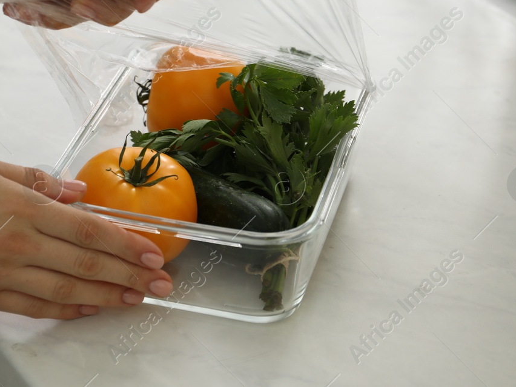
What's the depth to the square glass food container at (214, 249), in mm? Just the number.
718

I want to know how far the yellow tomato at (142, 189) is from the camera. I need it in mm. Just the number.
725

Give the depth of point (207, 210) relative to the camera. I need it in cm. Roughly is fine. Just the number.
74

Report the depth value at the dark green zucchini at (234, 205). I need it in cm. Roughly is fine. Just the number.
72

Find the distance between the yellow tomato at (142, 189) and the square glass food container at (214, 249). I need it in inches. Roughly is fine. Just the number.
2

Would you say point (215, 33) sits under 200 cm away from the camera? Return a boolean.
true

